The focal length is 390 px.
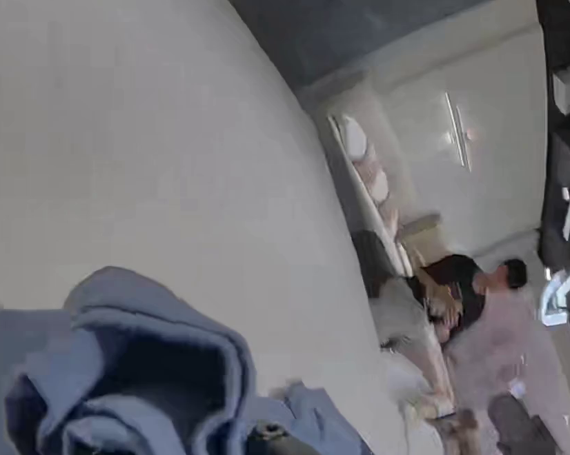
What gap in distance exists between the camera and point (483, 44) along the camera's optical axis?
3.068 meters

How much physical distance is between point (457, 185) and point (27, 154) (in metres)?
4.833

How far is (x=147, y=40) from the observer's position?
1.481ft

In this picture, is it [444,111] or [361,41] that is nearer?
[361,41]

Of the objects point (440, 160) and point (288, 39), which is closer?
point (288, 39)

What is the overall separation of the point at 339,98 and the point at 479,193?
2.578 meters

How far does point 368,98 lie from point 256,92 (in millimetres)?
2544

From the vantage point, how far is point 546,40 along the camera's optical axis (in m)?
3.068

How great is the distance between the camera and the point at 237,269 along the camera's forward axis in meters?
0.427

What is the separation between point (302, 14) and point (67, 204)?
2991 mm

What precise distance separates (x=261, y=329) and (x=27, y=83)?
33.3 centimetres

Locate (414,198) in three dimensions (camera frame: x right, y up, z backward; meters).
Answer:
(1.527, 0.347, -4.489)

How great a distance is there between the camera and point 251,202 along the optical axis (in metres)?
0.552

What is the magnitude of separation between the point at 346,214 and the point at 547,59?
293.6cm

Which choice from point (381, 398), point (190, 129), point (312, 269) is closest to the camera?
point (190, 129)

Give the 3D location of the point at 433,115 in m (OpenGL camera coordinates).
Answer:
(1.484, 1.096, -3.638)

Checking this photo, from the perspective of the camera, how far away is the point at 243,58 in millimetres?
947

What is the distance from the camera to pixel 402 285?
2.046m

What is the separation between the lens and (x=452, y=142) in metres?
3.934

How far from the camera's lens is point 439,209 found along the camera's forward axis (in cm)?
477.1

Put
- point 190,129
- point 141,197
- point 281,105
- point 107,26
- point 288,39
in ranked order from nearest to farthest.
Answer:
point 141,197
point 107,26
point 190,129
point 281,105
point 288,39

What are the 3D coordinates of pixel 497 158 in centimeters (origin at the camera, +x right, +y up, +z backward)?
(250.9, 81.4, -419.8)

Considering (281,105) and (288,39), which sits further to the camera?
(288,39)
